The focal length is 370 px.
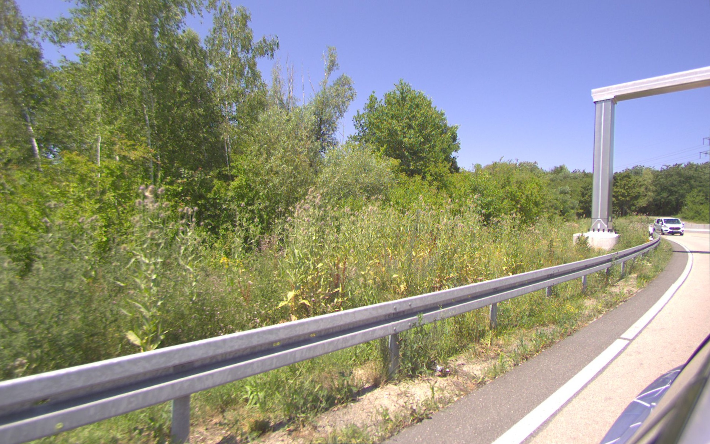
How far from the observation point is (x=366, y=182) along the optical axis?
15.8m

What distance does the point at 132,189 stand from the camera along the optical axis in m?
8.80

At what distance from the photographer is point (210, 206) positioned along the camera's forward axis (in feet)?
36.2

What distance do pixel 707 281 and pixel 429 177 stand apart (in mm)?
12340

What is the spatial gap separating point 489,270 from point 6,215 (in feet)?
33.8

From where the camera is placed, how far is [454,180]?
20855 mm

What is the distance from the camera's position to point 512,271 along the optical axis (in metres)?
8.88

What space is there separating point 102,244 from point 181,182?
101 inches

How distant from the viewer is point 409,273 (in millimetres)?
7029

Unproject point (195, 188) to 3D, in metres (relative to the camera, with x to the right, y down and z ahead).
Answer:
(-4.53, -0.83, 10.75)

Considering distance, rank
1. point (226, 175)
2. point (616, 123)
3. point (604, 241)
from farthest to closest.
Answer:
point (616, 123)
point (604, 241)
point (226, 175)

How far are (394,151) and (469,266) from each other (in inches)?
603

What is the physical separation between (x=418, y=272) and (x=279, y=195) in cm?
524

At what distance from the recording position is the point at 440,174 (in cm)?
2072

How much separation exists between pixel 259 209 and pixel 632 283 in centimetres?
1006

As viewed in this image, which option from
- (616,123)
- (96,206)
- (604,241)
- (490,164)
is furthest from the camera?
(490,164)

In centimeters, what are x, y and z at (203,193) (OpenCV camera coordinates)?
(-433, -69, 1082)

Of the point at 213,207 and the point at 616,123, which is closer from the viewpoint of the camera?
the point at 213,207

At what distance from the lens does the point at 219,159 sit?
13118mm

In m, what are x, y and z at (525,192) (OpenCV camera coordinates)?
(11.04, -1.51, 23.11)

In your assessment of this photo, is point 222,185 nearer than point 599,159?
Yes

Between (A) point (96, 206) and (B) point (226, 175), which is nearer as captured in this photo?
(A) point (96, 206)

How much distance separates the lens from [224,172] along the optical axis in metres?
12.3
